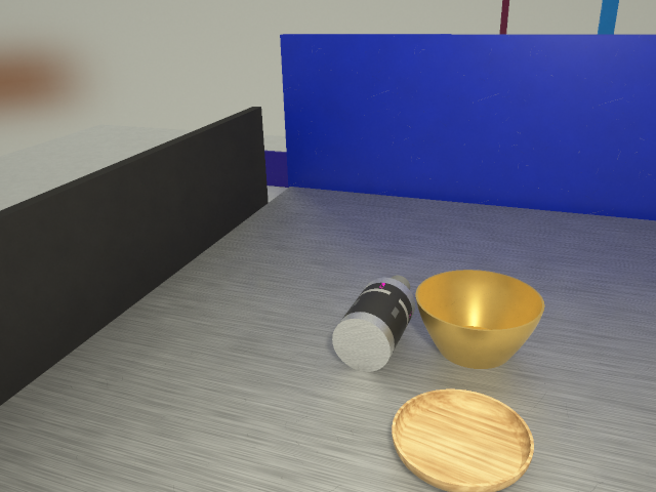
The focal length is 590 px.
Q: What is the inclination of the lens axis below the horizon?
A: Approx. 24 degrees
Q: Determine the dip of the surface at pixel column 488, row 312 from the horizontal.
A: Approx. 63 degrees
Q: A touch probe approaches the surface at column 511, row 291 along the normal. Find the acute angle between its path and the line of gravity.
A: Approx. 72 degrees
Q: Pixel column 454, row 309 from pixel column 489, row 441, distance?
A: Approx. 20.9 centimetres
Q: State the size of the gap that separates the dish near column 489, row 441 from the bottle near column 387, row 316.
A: Approx. 6.1 centimetres
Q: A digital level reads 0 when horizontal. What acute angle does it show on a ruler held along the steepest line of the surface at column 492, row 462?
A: Approx. 0 degrees
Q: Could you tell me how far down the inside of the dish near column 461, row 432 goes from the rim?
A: Approx. 1.5 centimetres
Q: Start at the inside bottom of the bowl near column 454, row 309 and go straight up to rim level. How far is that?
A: Approx. 6.3 centimetres
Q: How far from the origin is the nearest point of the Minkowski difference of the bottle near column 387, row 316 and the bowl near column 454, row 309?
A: Approx. 1.2 centimetres
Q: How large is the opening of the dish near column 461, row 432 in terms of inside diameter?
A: Approx. 11.9 centimetres
